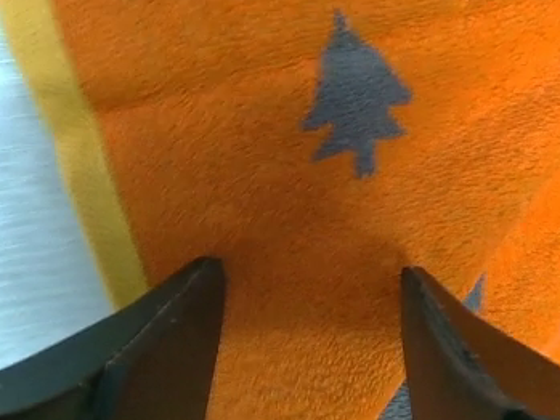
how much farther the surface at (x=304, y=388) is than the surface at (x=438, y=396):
9cm
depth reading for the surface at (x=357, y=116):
15cm
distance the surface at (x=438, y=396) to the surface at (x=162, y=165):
8cm
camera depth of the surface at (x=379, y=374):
19cm
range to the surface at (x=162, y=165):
14cm
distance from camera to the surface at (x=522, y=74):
15cm
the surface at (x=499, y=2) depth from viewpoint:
14cm
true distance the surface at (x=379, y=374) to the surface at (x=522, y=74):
10cm
